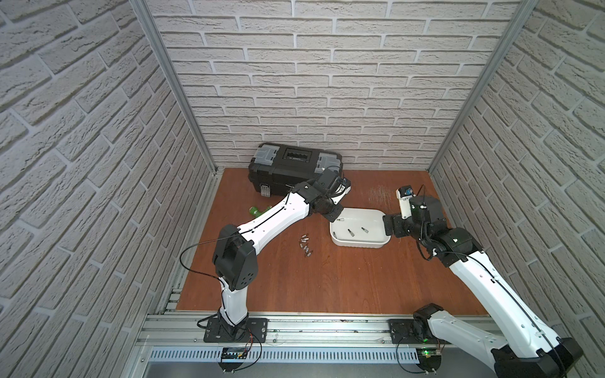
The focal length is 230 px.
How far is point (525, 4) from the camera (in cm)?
69.1
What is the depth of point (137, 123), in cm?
71.3
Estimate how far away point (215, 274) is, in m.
0.873
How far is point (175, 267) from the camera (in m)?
0.935
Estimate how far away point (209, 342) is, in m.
0.733
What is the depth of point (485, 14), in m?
0.734
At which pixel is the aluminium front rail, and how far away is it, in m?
(303, 339), 0.741 m
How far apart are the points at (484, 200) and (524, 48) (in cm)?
51.5
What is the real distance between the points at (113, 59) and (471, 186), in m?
1.297
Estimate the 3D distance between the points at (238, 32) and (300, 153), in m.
0.495
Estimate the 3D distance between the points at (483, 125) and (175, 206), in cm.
126.5
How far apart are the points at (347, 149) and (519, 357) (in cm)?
93.8
